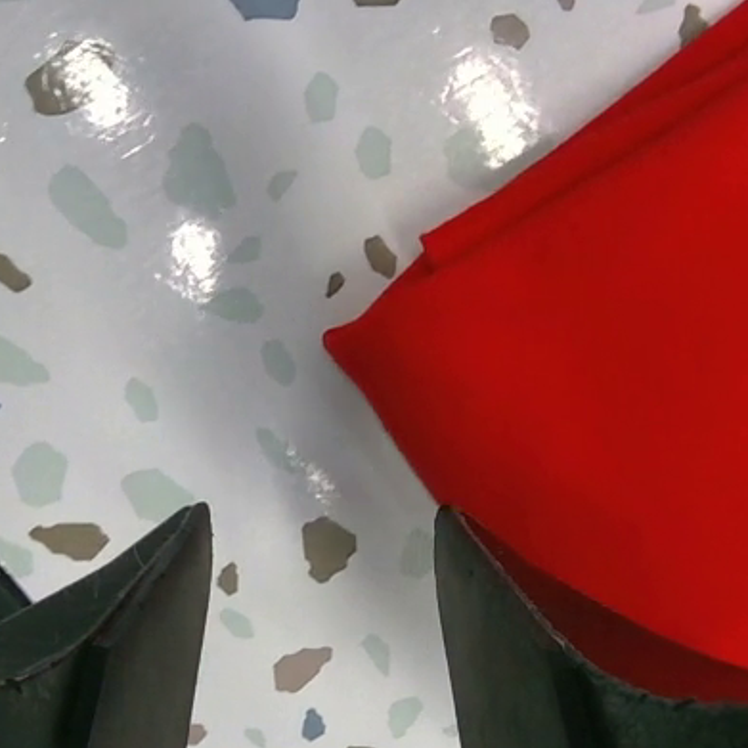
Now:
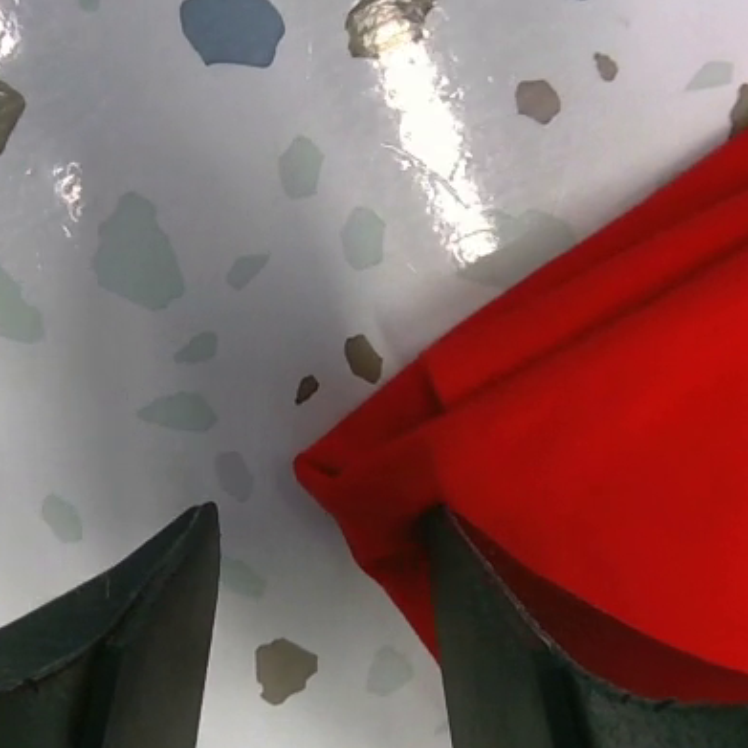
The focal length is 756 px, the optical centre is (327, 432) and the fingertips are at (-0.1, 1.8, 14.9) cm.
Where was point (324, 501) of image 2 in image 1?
[351, 381]
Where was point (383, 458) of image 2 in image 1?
[396, 337]
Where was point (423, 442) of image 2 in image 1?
[429, 324]
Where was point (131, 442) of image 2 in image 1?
[196, 332]
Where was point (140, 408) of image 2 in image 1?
[202, 302]
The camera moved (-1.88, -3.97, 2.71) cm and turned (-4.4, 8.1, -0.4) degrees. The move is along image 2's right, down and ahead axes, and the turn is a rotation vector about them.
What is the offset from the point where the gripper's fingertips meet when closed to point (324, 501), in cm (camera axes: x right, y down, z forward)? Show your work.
Same point in image 1: (351, 381)
Lens distortion: small
With the camera's turn undone = (351, 381) rotated by (4.4, -8.1, 0.4) degrees = (244, 322)
Parallax in y = 322 - 501 = -179 px
Pixels from centre = 322 - 432 = -110 px
Depth = (focal length * move down - pixels from centre * move ahead) / parallax = (756 * (-3.97) - (-110) * 2.71) / (-179) = (-3001.32 - (-298.1)) / (-179) = -2703.22 / (-179) = 15.1 cm
Right of the camera = (x - centre x) * depth / focal length = (324 - 327) * 15.1 / 756 = -0.1 cm
Down from the camera = (y - centre y) * depth / focal length = (501 - 432) * 15.1 / 756 = 1.4 cm
From the fingertips = (right, down, depth) - fingertips = (-0.1, 1.4, 15.1) - (-0.1, 1.8, 14.9) = (0.0, -0.4, 0.2) cm
Would closing now pinch that exact spot? yes
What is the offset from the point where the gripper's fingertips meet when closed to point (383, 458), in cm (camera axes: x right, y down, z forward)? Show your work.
Same point in image 1: (396, 337)
Lens distortion: small
With the camera's turn undone = (396, 337) rotated by (4.4, -8.1, 0.4) degrees = (290, 278)
Parallax in y = 278 - 458 = -180 px
Pixels from centre = 278 - 432 = -154 px
Depth = (focal length * move down - pixels from centre * move ahead) / parallax = (756 * (-3.97) - (-154) * 2.71) / (-180) = (-3001.32 - (-417.34)) / (-180) = -2583.98 / (-180) = 14.4 cm
Right of the camera = (x - centre x) * depth / focal length = (383 - 327) * 14.4 / 756 = 1.1 cm
Down from the camera = (y - centre y) * depth / focal length = (458 - 432) * 14.4 / 756 = 0.5 cm
From the fingertips = (right, down, depth) - fingertips = (1.1, 0.5, 14.4) - (-0.1, 1.8, 14.9) = (1.2, -1.3, -0.5) cm
Would closing now pinch that exact spot? maybe
